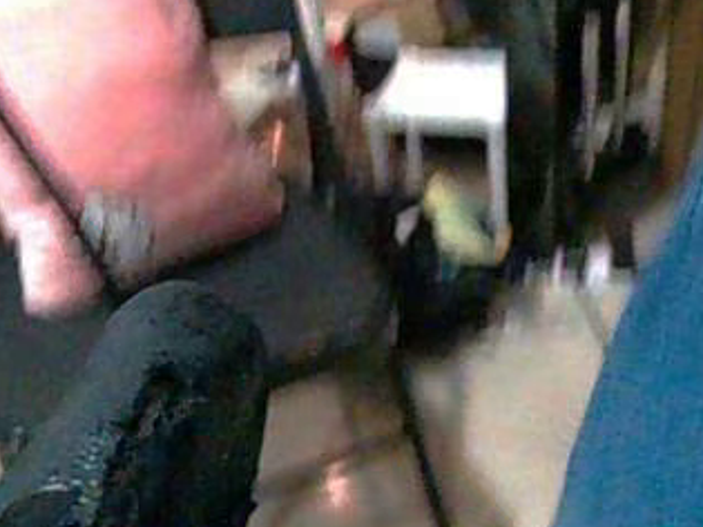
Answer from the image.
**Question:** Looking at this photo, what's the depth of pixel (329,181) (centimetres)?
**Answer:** 120.9 cm

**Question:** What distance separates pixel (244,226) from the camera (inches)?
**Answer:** 42.5 in

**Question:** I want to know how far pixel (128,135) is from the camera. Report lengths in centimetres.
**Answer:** 93.7 cm

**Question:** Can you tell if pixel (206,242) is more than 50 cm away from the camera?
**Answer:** yes

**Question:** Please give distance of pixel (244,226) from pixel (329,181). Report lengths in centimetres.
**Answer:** 17.5 cm

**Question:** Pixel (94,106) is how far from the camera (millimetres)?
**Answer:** 914 mm

